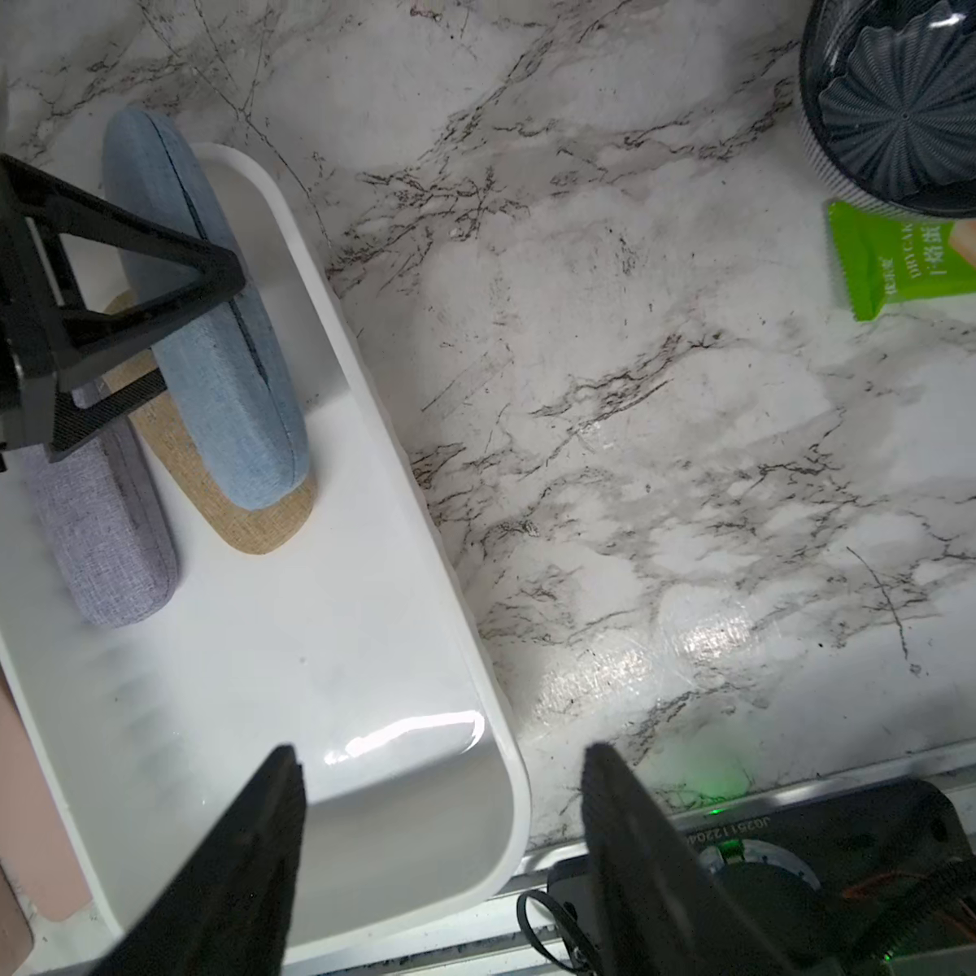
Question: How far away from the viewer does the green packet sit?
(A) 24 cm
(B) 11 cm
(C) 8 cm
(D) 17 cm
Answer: (A)

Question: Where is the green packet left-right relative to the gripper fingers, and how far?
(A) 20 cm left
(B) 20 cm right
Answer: (B)

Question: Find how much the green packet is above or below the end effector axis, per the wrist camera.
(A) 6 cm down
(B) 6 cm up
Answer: (B)

